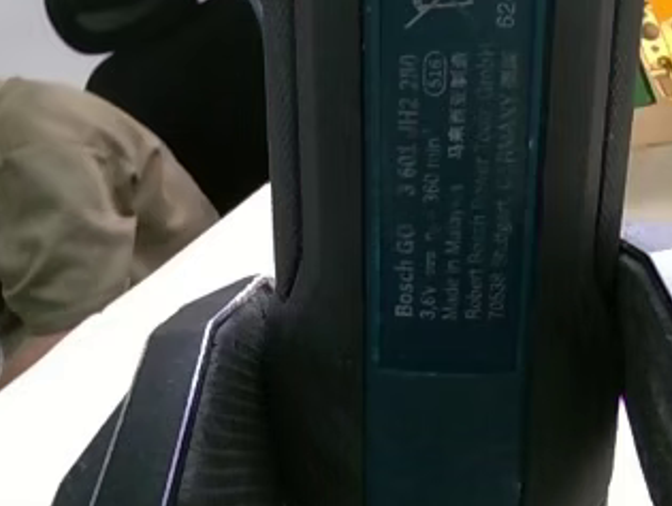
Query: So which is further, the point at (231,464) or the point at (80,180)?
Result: the point at (80,180)
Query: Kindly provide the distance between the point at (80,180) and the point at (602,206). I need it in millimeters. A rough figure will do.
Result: 965 mm
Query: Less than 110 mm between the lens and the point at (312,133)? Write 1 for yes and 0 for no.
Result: 1
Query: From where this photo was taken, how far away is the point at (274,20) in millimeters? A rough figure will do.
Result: 72 mm
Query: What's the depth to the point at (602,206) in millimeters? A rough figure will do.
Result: 73 mm
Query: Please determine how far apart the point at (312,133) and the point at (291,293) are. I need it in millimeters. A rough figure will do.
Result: 16 mm
